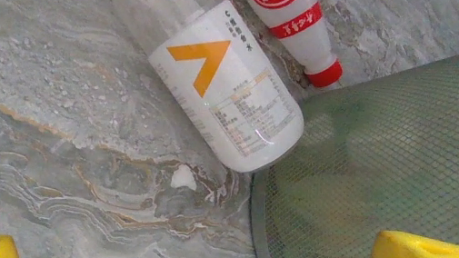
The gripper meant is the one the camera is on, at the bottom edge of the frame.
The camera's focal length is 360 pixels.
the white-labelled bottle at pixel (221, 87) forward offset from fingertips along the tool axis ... 5 inches
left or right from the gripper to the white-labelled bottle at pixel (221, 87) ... Right
